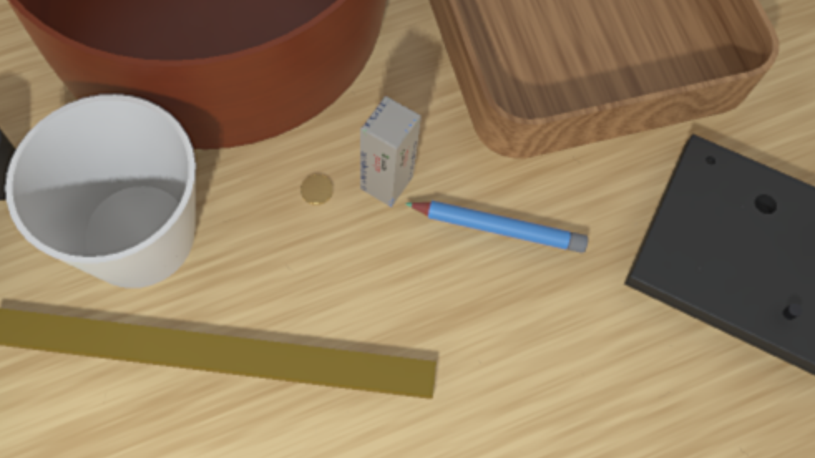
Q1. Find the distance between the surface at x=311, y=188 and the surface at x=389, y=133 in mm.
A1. 82

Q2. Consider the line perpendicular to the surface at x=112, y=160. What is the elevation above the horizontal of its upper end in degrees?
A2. 11

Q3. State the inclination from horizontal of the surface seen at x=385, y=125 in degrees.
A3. 0

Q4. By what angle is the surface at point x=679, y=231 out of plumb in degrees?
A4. 90

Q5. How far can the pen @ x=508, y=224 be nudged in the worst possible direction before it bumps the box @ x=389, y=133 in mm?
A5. 6

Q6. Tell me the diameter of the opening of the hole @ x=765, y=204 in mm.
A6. 13

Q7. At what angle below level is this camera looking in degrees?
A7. 67

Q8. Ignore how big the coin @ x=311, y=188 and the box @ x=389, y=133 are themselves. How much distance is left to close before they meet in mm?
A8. 16

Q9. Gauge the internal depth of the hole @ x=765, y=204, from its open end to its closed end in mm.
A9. 10

